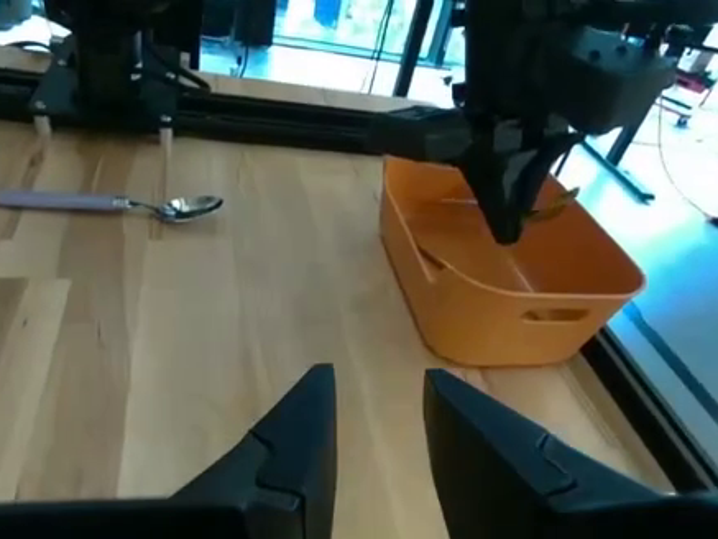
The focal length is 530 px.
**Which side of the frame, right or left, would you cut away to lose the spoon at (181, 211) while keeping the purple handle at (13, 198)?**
right

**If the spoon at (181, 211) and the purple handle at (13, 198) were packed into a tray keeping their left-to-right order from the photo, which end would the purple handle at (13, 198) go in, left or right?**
left

